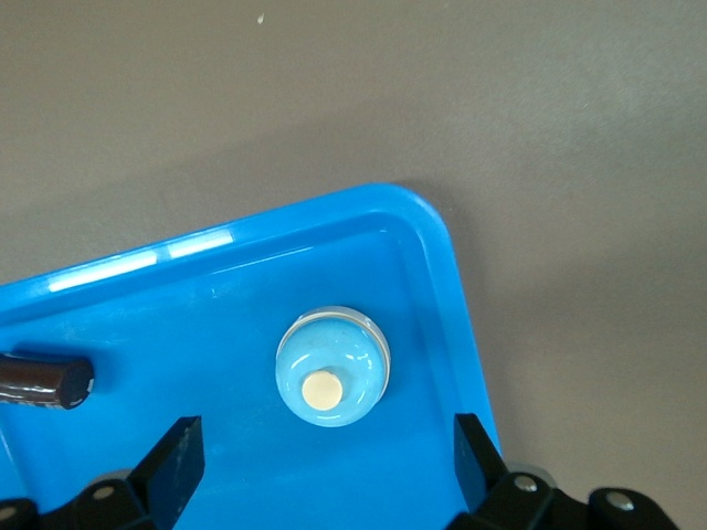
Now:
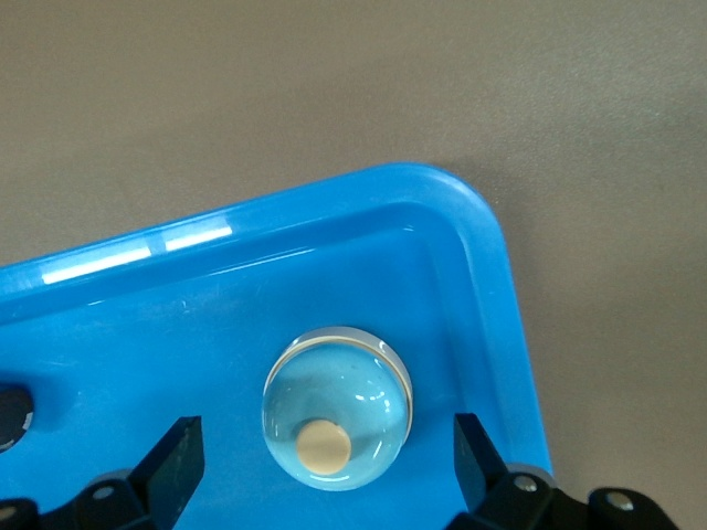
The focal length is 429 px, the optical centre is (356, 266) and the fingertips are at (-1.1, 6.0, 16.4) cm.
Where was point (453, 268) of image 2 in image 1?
[416, 260]
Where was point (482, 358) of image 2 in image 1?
[438, 326]
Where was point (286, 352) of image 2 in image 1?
[293, 325]
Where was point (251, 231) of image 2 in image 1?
[263, 235]
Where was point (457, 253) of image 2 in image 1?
[418, 249]
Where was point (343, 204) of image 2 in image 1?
[333, 214]
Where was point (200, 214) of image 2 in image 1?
[224, 223]
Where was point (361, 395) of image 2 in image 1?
[350, 355]
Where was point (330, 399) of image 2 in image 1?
[327, 356]
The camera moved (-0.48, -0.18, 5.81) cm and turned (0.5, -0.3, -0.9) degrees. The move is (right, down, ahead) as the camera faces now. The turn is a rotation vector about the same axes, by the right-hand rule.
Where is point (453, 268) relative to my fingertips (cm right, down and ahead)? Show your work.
In image 1: (416, 260)
Lens distortion: small
With the camera's turn undone = (416, 260) rotated by (-0.5, 0.3, 0.9) degrees = (418, 265)
Disparity in x = 418 − 453 = -35 px
Pixels from centre = 418 − 356 = 62 px
Depth = (focal length × move right − pixels from centre × move ahead) / disparity = (429 × (-0.48) − 62 × 5.81) / (-35) = (-205.92 − 360.22) / (-35) = -566.14 / (-35) = 16.2 cm
Right of the camera = (x − centre x) × depth / focal length = (453 − 356) × 16.2 / 429 = 3.7 cm
Down from the camera = (y − centre y) × depth / focal length = (268 − 266) × 16.2 / 429 = 0.1 cm
From the fingertips = (right, down, depth) − fingertips = (3.7, 0.1, 16.2) − (-1.1, 6.0, 16.4) = (4.8, -5.9, -0.2) cm
Between the fingers? no
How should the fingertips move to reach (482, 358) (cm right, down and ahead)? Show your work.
In image 1: (438, 326)
Lens distortion: small
With the camera's turn undone = (438, 326) rotated by (-0.5, 0.3, 0.9) degrees = (439, 331)
Disparity in x = 439 − 482 = -43 px
Pixels from centre = 439 − 356 = 83 px
Depth = (focal length × move right − pixels from centre × move ahead) / disparity = (429 × (-0.48) − 83 × 5.81) / (-43) = (-205.92 − 482.23) / (-43) = -688.15 / (-43) = 16.0 cm
Right of the camera = (x − centre x) × depth / focal length = (482 − 356) × 16.0 / 429 = 4.7 cm
Down from the camera = (y − centre y) × depth / focal length = (358 − 266) × 16.0 / 429 = 3.4 cm
From the fingertips = (right, down, depth) − fingertips = (4.7, 3.4, 16.0) − (-1.1, 6.0, 16.4) = (5.8, -2.6, -0.4) cm
Between the fingers? no
